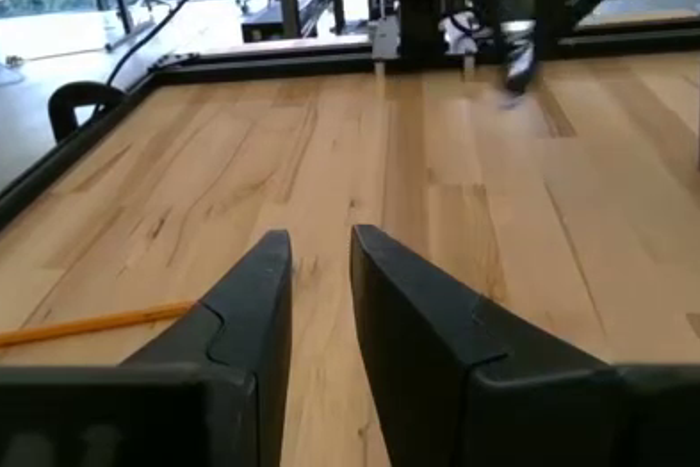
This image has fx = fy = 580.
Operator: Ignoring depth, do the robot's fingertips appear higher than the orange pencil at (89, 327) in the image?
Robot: Yes.
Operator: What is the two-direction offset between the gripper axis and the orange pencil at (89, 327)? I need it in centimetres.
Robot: The gripper should go 12.1 cm to the left and 17.2 cm down.
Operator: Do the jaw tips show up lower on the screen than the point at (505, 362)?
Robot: No.
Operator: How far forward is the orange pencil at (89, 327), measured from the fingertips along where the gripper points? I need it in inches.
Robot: 8.2 in ahead.
